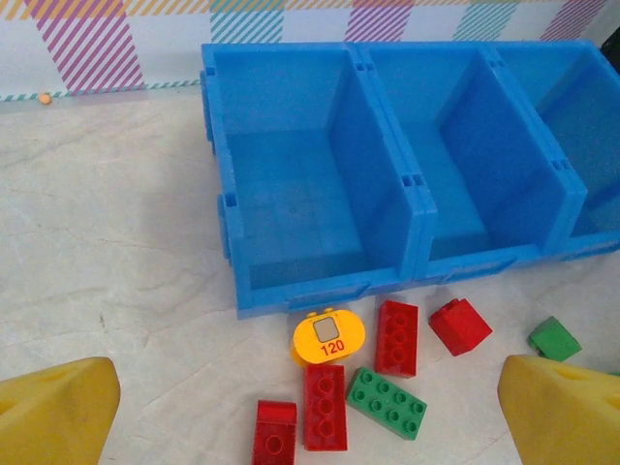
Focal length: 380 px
- distance from camera to the surface at (139, 161) (centimetres): 41.2
- the surface at (449, 241) camera range (centimetres): 42.3
- the surface at (418, 403) to the surface at (383, 268) dist (centimetres): 12.0
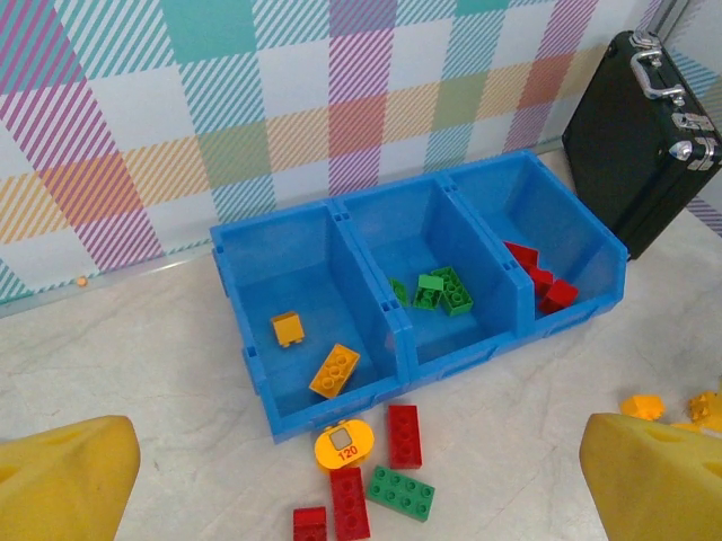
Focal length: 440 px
- distance from camera to the surface at (352, 120) (centimetres): 62.2
- the surface at (80, 98) camera range (centimetres): 44.8
- the surface at (80, 98) to the surface at (33, 272) dist (centimetres): 25.8
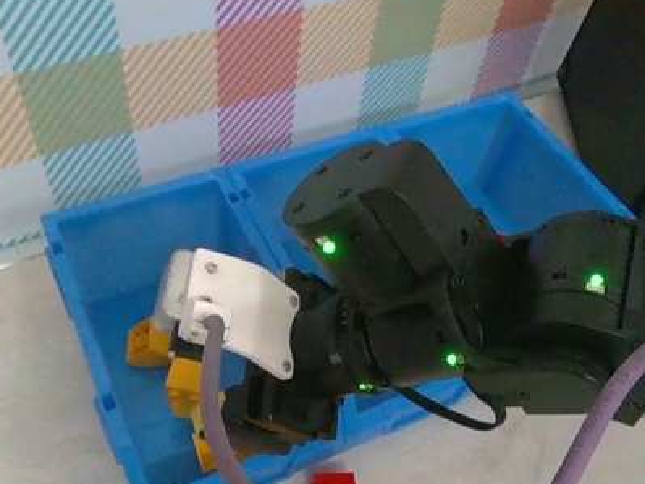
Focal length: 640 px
- distance from camera to the surface at (437, 196) (centimetres): 27.2
- the surface at (52, 342) camera range (centimetres): 53.7
- the surface at (52, 342) to the surface at (437, 196) dist (centimetres): 40.2
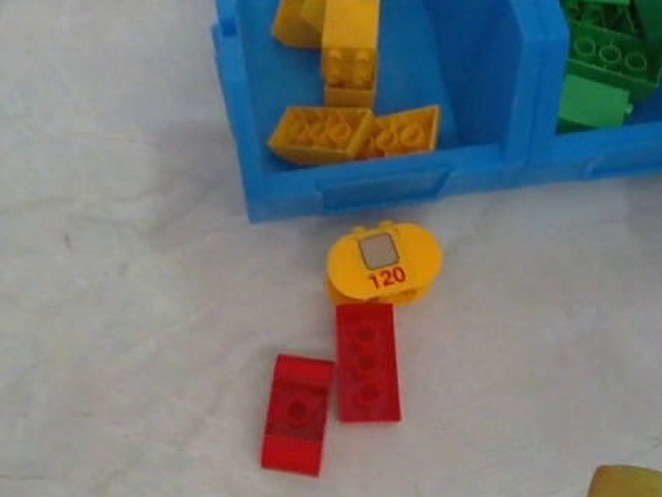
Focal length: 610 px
- distance from camera to the surface at (115, 362) (centimetres): 34.5
- the surface at (613, 390) camera range (centimetres): 34.9
- the surface at (168, 357) to the surface at (115, 362) dist (centimetres): 3.1
